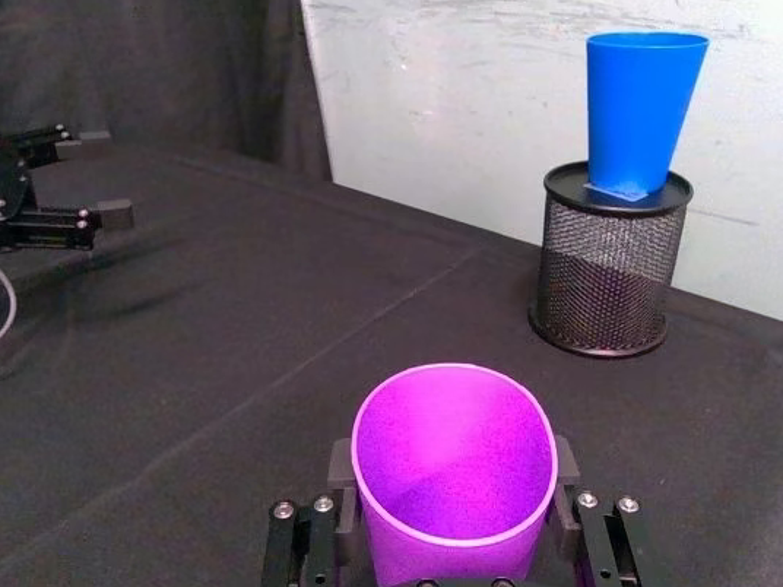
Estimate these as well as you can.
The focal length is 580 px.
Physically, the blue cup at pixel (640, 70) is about 9.4 cm in length.
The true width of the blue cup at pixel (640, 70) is 4.9 cm.
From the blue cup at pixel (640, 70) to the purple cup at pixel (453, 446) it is 22.4 cm.
